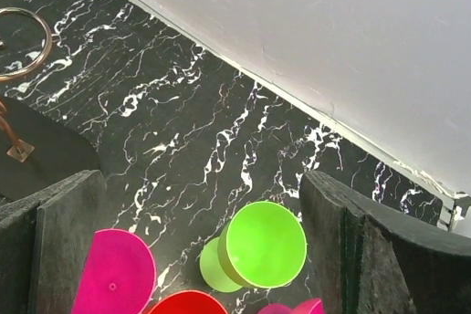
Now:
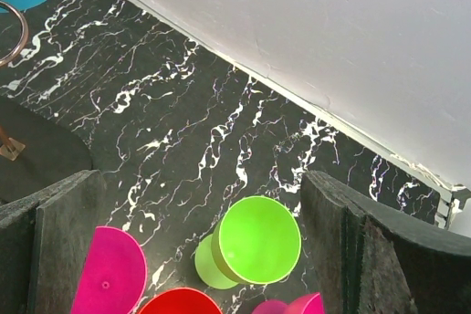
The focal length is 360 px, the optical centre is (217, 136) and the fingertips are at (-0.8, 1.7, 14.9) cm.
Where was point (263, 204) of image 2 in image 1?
[268, 209]
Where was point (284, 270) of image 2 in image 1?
[289, 275]
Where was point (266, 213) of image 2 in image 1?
[272, 217]
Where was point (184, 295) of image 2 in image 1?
[191, 297]
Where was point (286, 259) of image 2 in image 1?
[291, 264]
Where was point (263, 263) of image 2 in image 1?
[268, 267]
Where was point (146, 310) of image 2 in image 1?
[153, 312]
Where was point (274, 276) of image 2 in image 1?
[279, 280]
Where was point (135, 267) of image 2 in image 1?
[143, 269]
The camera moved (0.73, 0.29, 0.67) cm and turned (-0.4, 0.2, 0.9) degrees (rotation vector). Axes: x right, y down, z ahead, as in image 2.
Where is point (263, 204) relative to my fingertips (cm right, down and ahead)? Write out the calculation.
In image 1: (268, 209)
Lens distortion: small
Without the rotation = (268, 209) rotated by (0.4, -0.2, -0.9) degrees = (268, 206)
Shift in x = 268 - 263 = 5 px, too small to triangulate
Estimated depth ~ 36.9 cm
Right of the camera = (x - centre x) * depth / focal length = (263 - 217) * 36.9 / 360 = 4.7 cm
Down from the camera = (y - centre y) * depth / focal length = (204 - 136) * 36.9 / 360 = 7.0 cm
From the fingertips = (right, down, depth) - fingertips = (4.7, 7.0, 36.9) - (-0.8, 1.7, 14.9) = (5.5, 5.3, 22.0) cm
If I closed now, would that point be between the fingertips? no
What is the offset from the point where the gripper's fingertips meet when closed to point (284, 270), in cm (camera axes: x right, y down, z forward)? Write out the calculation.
In image 1: (289, 275)
Lens distortion: small
Without the rotation = (289, 275) rotated by (0.4, -0.2, -0.9) degrees = (290, 271)
Shift in x = 290 - 284 = 6 px, too small to triangulate
Estimated depth ~ 34.2 cm
Right of the camera = (x - centre x) * depth / focal length = (284 - 217) * 34.2 / 360 = 6.4 cm
Down from the camera = (y - centre y) * depth / focal length = (270 - 136) * 34.2 / 360 = 12.7 cm
From the fingertips = (right, down, depth) - fingertips = (6.4, 12.7, 34.2) - (-0.8, 1.7, 14.9) = (7.2, 11.0, 19.3) cm
If I closed now, would that point be between the fingertips? no
